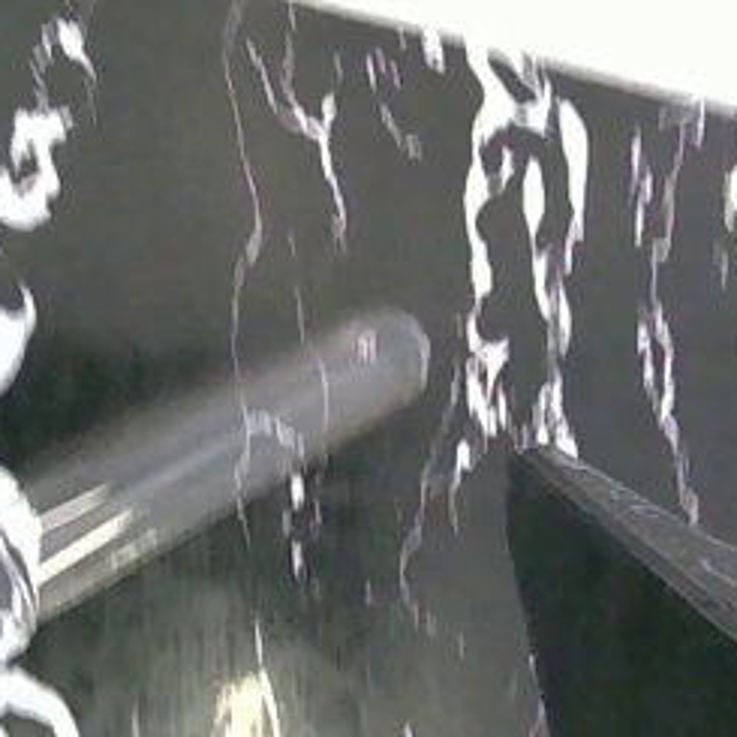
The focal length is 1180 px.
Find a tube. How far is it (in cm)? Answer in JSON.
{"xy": [175, 467], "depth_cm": 22.1}
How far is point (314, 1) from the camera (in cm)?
25.2
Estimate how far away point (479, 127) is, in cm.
27.3
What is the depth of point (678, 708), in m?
0.096
